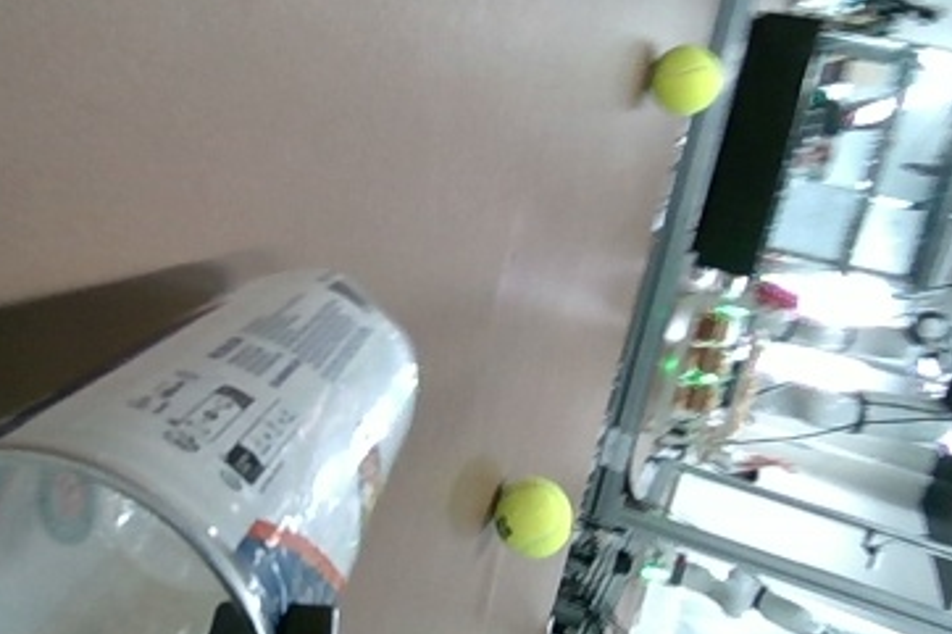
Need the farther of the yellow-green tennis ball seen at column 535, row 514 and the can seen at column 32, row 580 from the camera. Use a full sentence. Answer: Depth comparison of the yellow-green tennis ball seen at column 535, row 514 and the can seen at column 32, row 580: the farther is the yellow-green tennis ball.
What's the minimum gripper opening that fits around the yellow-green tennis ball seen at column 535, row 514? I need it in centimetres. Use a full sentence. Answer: The yellow-green tennis ball seen at column 535, row 514 has a width of 6.5 centimetres.
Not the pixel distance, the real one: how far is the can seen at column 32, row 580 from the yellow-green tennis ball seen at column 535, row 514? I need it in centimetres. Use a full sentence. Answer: Going straight from the can seen at column 32, row 580 to the yellow-green tennis ball seen at column 535, row 514 covers 68.0 centimetres.
